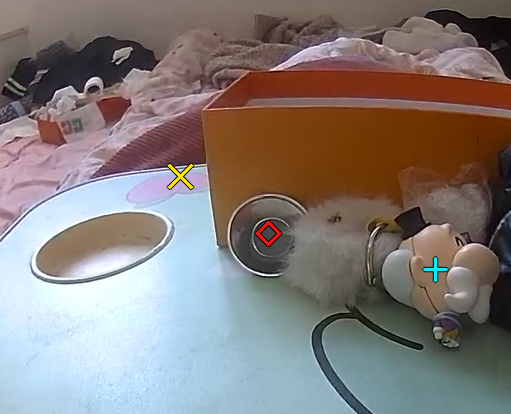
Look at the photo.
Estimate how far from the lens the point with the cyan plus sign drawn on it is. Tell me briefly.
About 142 mm from the camera.

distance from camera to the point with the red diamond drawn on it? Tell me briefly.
Maybe 195 mm.

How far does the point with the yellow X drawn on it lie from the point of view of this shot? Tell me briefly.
Its depth is about 335 mm.

